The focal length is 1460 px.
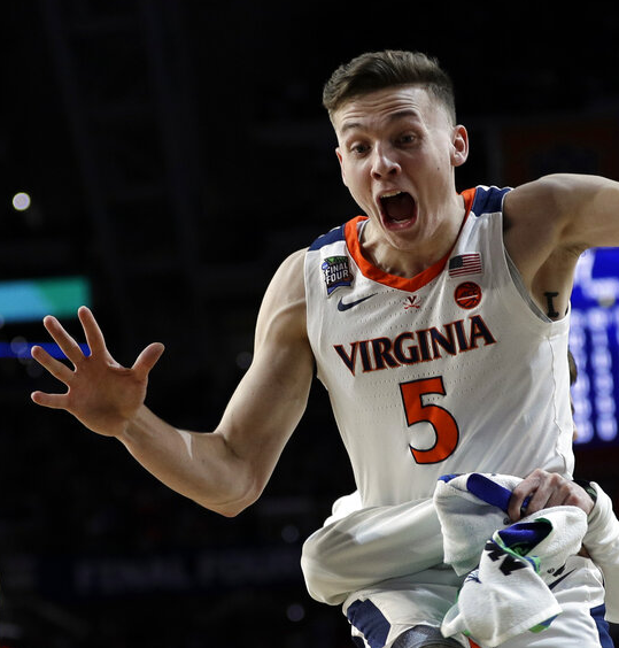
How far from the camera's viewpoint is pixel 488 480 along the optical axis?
3378 mm

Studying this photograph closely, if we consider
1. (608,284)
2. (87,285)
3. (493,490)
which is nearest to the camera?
(493,490)

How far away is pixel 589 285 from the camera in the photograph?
14.5 meters

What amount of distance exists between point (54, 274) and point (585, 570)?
766 inches

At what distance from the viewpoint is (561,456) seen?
3.79 m

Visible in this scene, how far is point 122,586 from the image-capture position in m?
18.7

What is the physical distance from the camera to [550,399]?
3813 mm

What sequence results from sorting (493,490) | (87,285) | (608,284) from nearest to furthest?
(493,490)
(608,284)
(87,285)

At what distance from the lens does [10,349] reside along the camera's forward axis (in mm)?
23391

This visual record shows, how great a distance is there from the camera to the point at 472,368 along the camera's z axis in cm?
375

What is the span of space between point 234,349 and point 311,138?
3.80 meters

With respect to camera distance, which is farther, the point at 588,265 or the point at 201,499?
the point at 588,265

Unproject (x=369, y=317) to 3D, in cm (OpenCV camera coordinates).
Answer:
(16, -2, 387)

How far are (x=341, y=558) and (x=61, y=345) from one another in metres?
0.89

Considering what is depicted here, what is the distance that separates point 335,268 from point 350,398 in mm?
371

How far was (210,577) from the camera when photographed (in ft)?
61.3

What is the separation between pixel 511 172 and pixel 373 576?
13.0 metres

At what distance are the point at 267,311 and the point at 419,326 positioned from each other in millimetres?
524

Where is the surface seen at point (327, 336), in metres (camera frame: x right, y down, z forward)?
(0.05, 0.03, 3.93)

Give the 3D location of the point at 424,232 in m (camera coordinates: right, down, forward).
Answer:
(0.30, -0.24, 3.83)

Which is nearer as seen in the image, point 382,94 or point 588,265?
point 382,94

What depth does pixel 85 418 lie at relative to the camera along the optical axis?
3.57m

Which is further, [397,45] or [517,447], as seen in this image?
[397,45]
